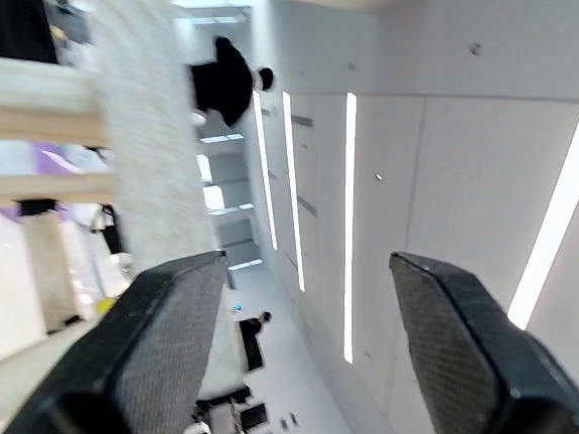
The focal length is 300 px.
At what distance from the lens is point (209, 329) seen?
89mm

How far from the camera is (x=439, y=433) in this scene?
65mm

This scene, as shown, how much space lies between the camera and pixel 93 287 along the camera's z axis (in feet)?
2.05

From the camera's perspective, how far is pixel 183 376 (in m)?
0.07

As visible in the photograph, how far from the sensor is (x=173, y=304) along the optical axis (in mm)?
65

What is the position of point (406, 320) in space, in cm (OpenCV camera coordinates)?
(3.5, 3.1, 8.7)

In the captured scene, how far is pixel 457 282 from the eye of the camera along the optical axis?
0.07m

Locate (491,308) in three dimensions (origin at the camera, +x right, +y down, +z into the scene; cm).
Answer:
(4.1, 1.8, 5.8)

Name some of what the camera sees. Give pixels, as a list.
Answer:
- pale stool leg [143,127]

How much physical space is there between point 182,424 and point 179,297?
0.03 meters

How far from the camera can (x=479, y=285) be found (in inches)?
2.55

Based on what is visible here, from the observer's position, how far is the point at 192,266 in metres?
0.08
